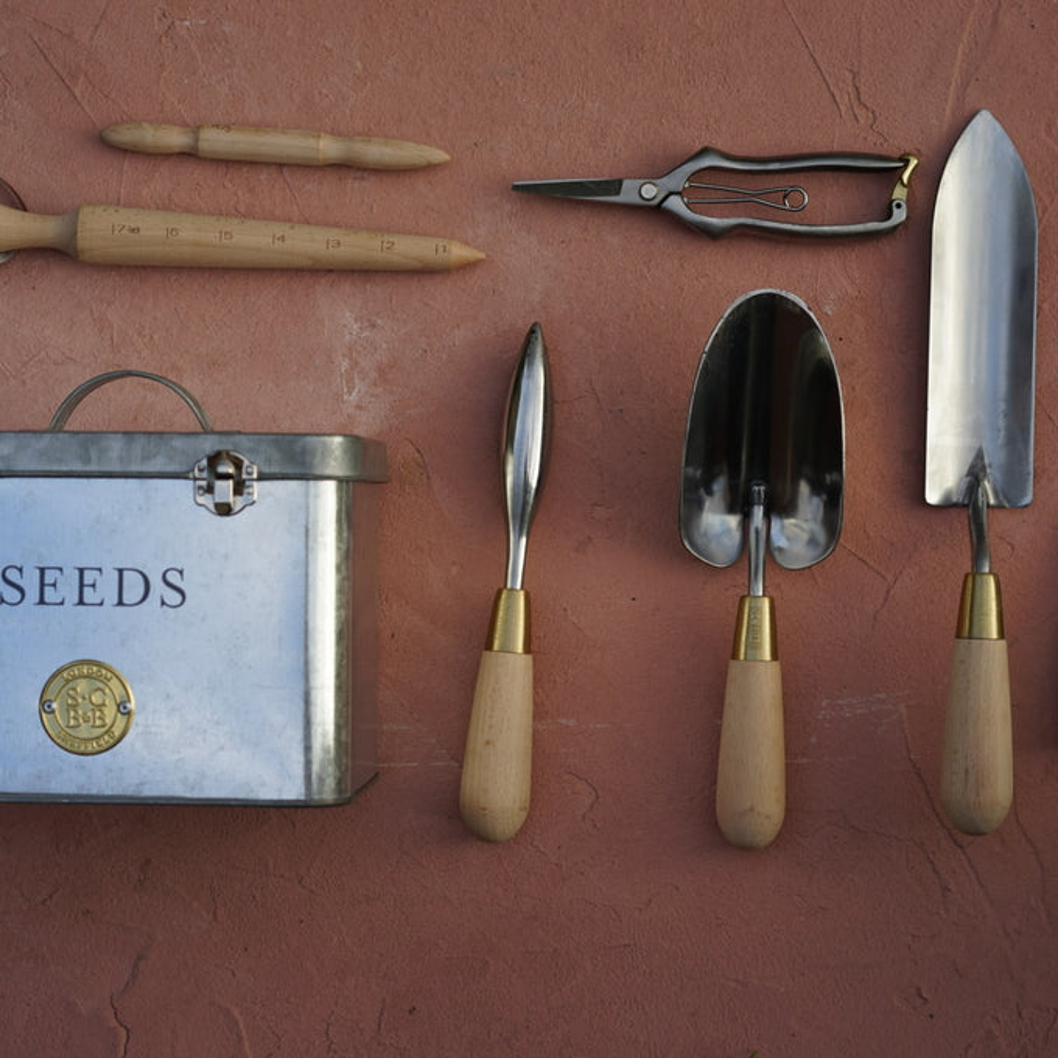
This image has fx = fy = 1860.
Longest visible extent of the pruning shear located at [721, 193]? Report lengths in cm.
18.6 cm.
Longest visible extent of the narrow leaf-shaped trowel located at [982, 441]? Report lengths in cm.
34.0 cm.
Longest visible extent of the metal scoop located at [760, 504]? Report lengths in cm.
25.9 cm.
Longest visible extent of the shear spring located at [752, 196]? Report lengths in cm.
5.8 cm.
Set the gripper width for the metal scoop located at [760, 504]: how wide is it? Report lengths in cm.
7.4 cm.
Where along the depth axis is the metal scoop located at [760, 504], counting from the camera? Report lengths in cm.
87.0 cm.
